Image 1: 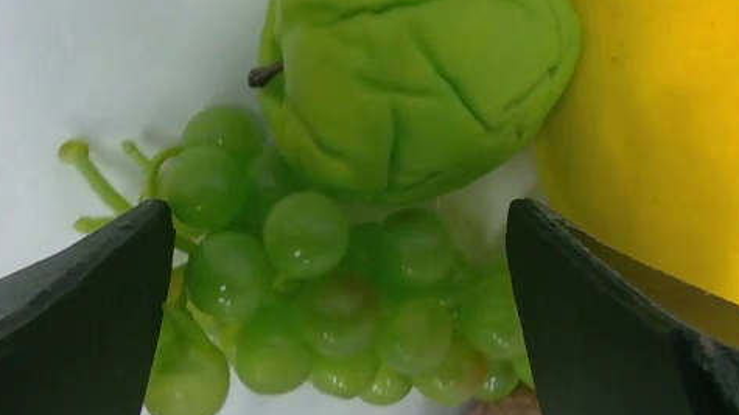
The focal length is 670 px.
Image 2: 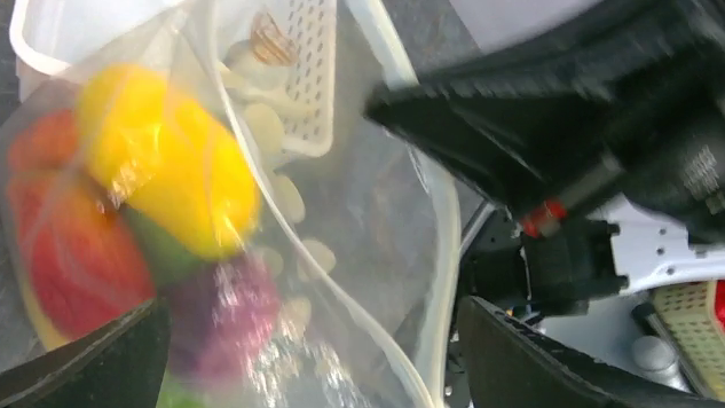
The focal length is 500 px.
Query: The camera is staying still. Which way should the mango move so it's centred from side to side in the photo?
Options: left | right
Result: right
